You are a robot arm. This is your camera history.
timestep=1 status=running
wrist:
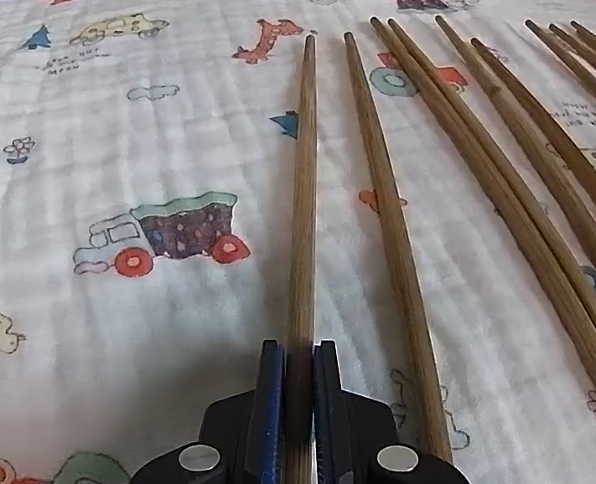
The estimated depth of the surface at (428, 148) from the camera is 0.19 metres.
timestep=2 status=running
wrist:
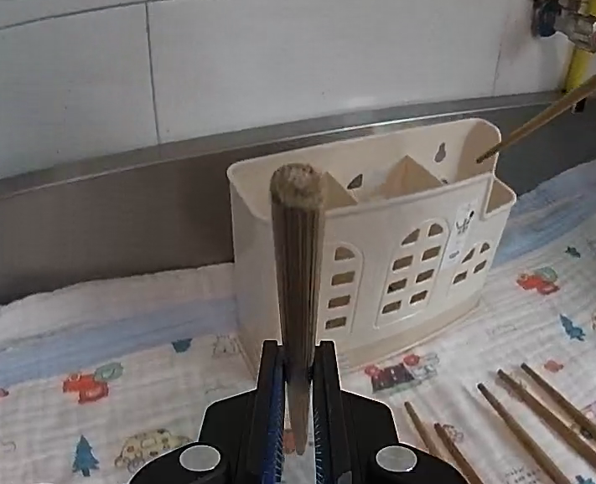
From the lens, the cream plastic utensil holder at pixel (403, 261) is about 0.30 metres away.
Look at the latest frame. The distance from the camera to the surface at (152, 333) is 0.37 metres.
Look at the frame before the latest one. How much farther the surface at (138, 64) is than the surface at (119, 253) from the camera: 0.06 metres.
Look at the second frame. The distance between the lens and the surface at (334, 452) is 0.08 metres.
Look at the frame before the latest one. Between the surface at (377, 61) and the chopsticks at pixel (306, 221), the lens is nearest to the chopsticks at pixel (306, 221).
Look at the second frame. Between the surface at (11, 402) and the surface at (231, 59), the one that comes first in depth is the surface at (11, 402).
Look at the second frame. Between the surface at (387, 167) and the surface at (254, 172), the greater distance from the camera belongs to the surface at (387, 167).
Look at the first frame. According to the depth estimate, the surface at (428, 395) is 0.13 metres from the camera.
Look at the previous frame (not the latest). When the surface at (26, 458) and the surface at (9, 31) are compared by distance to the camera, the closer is the surface at (26, 458).
